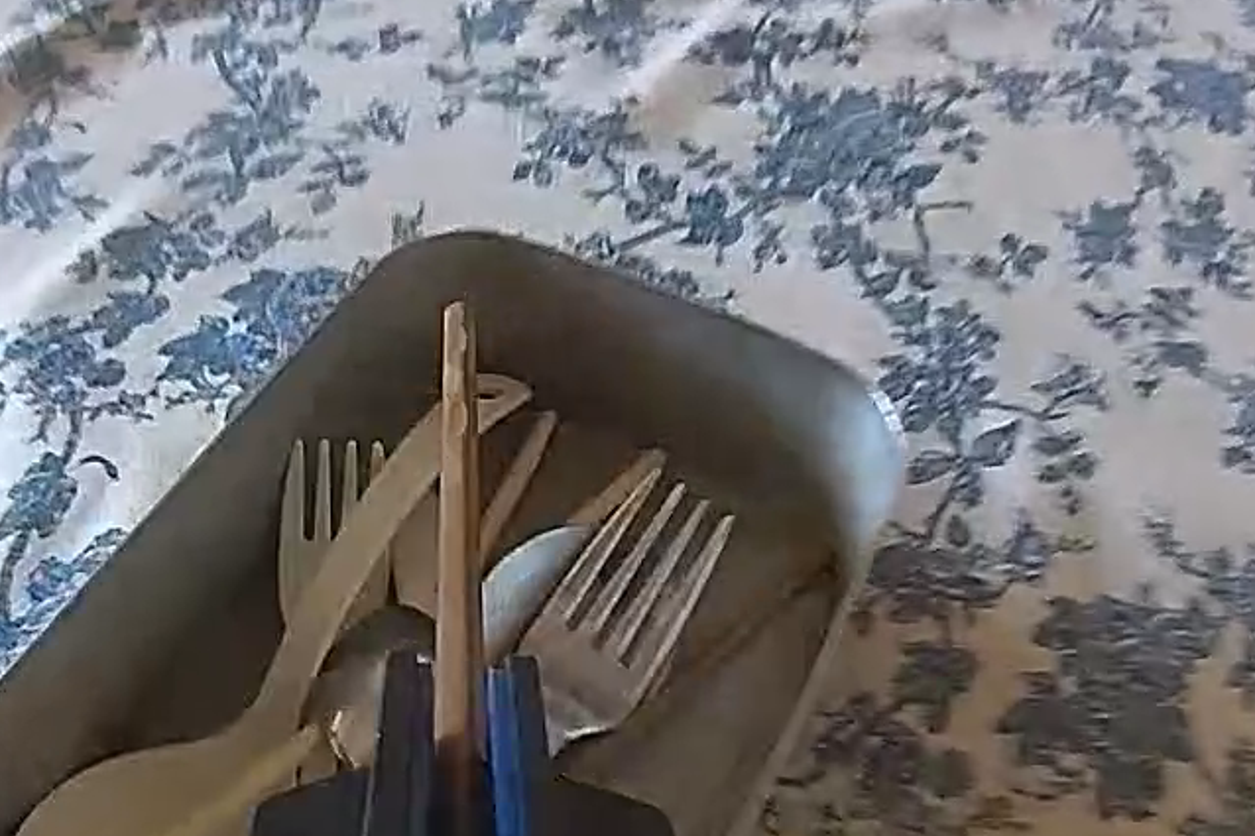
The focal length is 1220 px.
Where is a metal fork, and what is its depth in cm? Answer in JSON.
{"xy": [600, 638], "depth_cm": 24.9}
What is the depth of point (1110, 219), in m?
0.371
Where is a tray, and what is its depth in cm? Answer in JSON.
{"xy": [764, 425], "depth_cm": 27.0}
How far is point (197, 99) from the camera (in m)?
0.414
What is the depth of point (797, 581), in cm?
27.3
